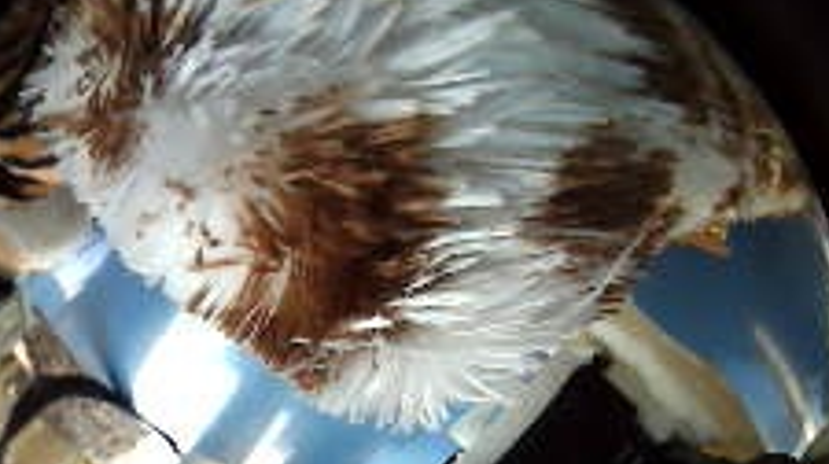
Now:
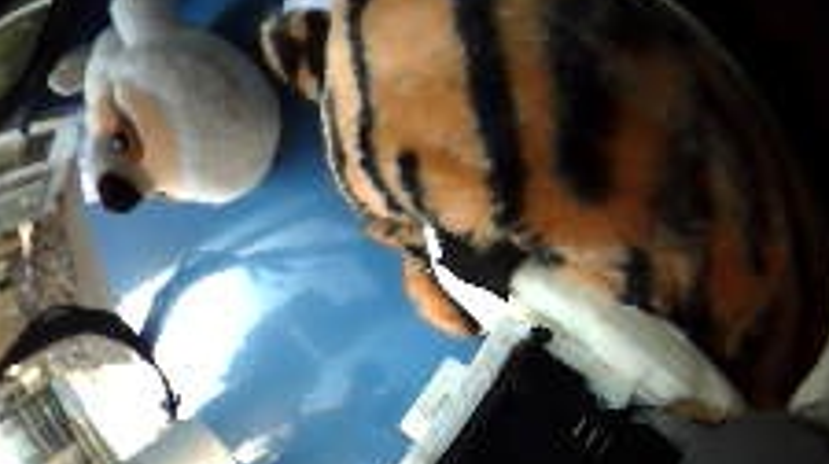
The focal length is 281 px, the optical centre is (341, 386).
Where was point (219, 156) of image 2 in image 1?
[36, 232]
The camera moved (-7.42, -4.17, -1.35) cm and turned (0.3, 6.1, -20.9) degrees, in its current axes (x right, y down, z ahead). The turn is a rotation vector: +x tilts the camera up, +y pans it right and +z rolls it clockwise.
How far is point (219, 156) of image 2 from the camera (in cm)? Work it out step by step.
Match in image 1: (36, 232)
Lens distortion: too large to triangulate
Depth ≈ 7.5 cm
